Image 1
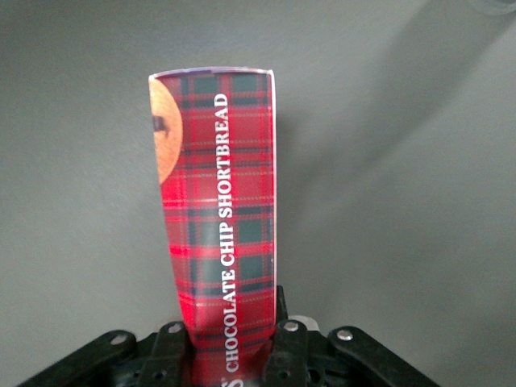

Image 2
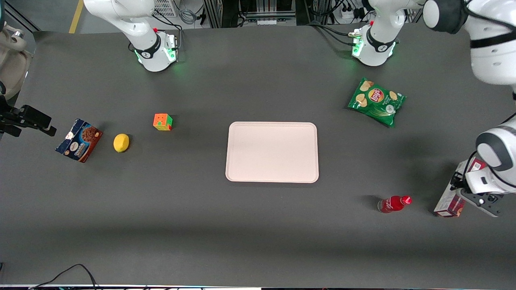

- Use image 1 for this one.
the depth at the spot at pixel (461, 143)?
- 20.2 cm.
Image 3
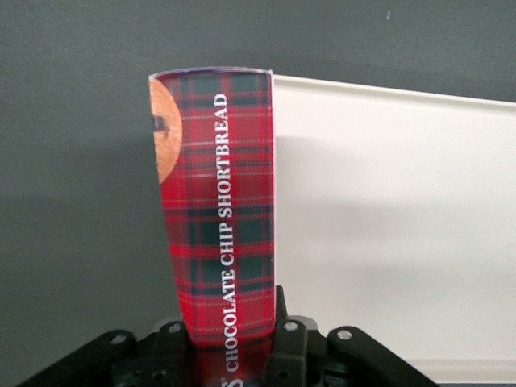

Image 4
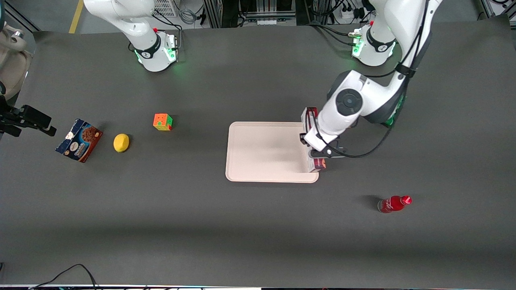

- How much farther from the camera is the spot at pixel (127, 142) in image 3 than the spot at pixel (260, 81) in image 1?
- 15.3 cm.
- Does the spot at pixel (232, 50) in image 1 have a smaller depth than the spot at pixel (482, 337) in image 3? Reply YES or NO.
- YES.
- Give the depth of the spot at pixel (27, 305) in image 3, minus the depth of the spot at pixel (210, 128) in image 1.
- 16.9 cm.
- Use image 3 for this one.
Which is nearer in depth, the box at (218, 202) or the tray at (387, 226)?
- The box.
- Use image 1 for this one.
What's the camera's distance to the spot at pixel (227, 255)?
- 10.1 cm.
